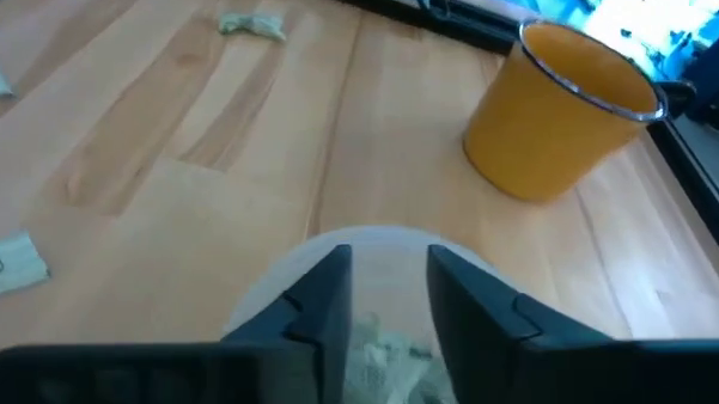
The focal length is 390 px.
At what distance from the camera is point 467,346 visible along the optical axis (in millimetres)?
78

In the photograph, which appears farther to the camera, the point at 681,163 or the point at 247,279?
the point at 681,163

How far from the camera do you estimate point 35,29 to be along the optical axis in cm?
26.8

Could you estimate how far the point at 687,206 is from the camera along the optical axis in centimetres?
36.1

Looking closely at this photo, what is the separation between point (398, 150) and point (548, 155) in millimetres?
105

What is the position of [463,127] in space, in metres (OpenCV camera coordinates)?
(0.091, -0.065, 0.340)

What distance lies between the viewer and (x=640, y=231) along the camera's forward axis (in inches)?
12.51

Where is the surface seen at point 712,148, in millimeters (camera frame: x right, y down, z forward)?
(2307, -348, 2510)

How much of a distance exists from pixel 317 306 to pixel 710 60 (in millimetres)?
3757

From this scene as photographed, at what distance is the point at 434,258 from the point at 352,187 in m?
0.165

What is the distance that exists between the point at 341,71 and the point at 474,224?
0.177 meters

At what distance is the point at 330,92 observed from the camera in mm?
318

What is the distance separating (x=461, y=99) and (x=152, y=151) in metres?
0.267

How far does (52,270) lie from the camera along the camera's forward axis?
0.578 feet

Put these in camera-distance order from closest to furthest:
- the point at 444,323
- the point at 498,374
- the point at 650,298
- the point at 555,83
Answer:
1. the point at 498,374
2. the point at 444,323
3. the point at 555,83
4. the point at 650,298

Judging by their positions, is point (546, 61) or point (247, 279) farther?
point (546, 61)

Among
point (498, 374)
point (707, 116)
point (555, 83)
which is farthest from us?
point (707, 116)

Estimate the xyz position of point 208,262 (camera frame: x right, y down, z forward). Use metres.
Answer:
(-0.077, 0.031, 0.200)

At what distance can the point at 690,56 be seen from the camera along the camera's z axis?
10.328 ft

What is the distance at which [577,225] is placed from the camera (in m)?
0.301

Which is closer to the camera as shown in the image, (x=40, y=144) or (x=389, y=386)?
(x=389, y=386)

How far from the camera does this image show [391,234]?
0.435 feet

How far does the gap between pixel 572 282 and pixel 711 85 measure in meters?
3.389
